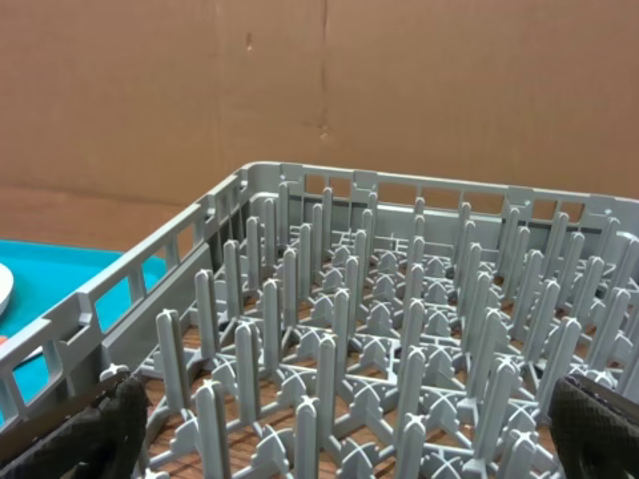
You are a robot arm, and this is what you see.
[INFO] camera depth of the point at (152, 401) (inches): 12.7
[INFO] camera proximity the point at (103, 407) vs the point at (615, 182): point at (103, 407)
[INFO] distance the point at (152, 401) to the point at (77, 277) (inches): 8.6
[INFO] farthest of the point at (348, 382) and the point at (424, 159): point at (424, 159)
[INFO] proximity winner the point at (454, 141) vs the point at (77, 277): point at (77, 277)
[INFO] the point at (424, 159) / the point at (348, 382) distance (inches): 13.5
